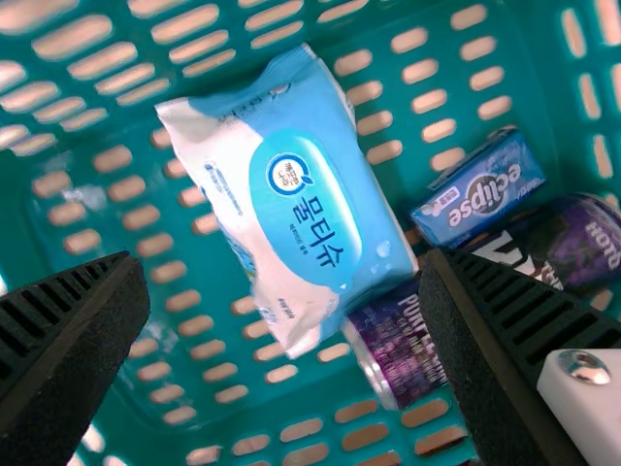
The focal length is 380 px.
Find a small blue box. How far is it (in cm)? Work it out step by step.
Position in the image: (482, 189)
Edge pixels: (423, 235), (530, 150)
Apparent span = √((530 - 423)² + (235 - 150)²) = 137 px
True span ≈ 7.6 cm
Distance = focal length · true span / apparent span = 380 · 7.6 / 137 = 21.1 cm
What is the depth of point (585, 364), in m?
0.061
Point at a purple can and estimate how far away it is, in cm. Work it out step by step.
Position in the image: (403, 344)
Edge pixels: (376, 299), (424, 395)
Apparent span = √((424 - 376)² + (395 - 299)²) = 107 px
True span ≈ 5.2 cm
Distance = focal length · true span / apparent span = 380 · 5.2 / 107 = 18.5 cm
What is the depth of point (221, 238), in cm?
22.5
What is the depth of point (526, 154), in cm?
20.9
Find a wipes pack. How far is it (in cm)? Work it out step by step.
Position in the image: (310, 218)
Edge pixels: (241, 90), (356, 303)
Apparent span = √((356 - 241)² + (303 - 90)²) = 242 px
True span ≈ 12.5 cm
Distance = focal length · true span / apparent span = 380 · 12.5 / 242 = 19.6 cm
